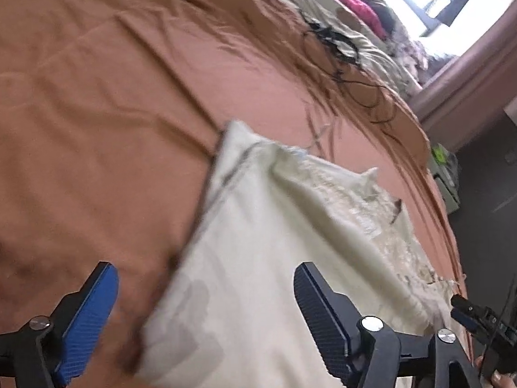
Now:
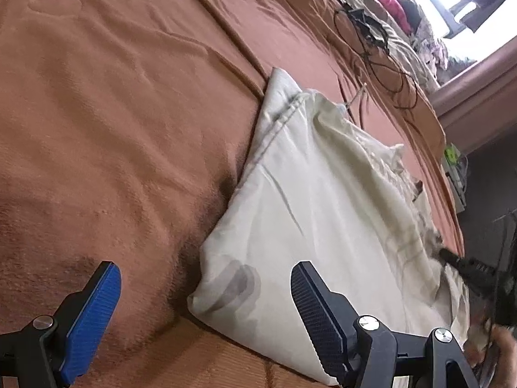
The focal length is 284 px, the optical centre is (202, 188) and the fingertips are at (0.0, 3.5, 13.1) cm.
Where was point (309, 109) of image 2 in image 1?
[263, 163]
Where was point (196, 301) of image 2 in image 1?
[149, 365]
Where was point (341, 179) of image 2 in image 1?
[301, 231]
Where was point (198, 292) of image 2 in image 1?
[150, 357]
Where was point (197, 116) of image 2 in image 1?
[143, 197]
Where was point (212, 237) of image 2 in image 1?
[159, 307]
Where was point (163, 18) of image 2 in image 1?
[112, 88]
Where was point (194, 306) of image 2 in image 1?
[147, 371]
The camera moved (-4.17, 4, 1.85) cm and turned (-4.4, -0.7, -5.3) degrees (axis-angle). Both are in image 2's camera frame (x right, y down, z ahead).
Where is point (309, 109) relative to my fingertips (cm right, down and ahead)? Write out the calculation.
Match in image 1: (263, 163)
Lens distortion: too large to triangulate
Estimated depth ≈ 28.7 cm
Right of the camera ≈ 11.8 cm
Down from the camera ≈ -8.7 cm
Offset = (right, down, depth) − fingertips = (11.8, -8.7, 28.7) − (0.0, 3.5, 13.1) = (11.8, -12.2, 15.6) cm
Would closing now pinch that exact spot? no
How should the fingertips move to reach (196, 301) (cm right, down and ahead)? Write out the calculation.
Match in image 1: (149, 365)
Lens distortion: too large to triangulate
Estimated depth ≈ 13.4 cm
Right of the camera ≈ -0.3 cm
Down from the camera ≈ 5.6 cm
Offset = (right, down, depth) − fingertips = (-0.3, 5.6, 13.4) − (0.0, 3.5, 13.1) = (-0.3, 2.1, 0.3) cm
Would closing now pinch that exact spot? no
